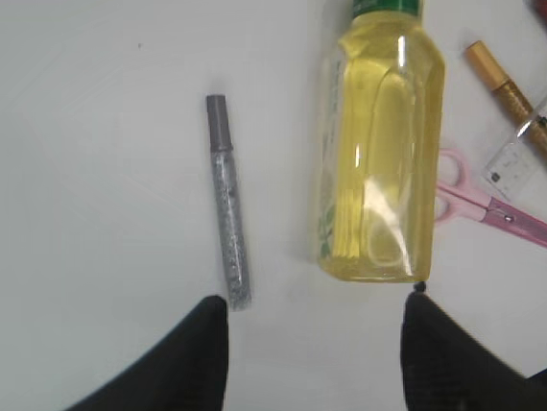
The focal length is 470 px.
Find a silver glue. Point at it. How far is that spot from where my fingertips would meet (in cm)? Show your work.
Where the fingertips would meet: at (318, 344), depth: about 12.0 cm
Silver glue: at (227, 202), depth: about 28.0 cm
Ahead = object depth - fingertip depth = 28.0 - 12.0 = 16.0 cm
Right of the fingertips: about -5.0 cm
Down from the fingertips: about -3.7 cm
Straight-line distance = sqrt(ahead^2 + right^2 + down^2) = sqrt(16.0^2 + (-5.0)^2 + (-3.7)^2) = 17.2 cm
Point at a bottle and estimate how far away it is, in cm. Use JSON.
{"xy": [384, 154], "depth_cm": 24.9}
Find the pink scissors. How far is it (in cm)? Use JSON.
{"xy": [499, 215], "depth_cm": 31.6}
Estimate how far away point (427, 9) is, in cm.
30.5
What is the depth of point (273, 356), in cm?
30.1
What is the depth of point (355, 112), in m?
0.249
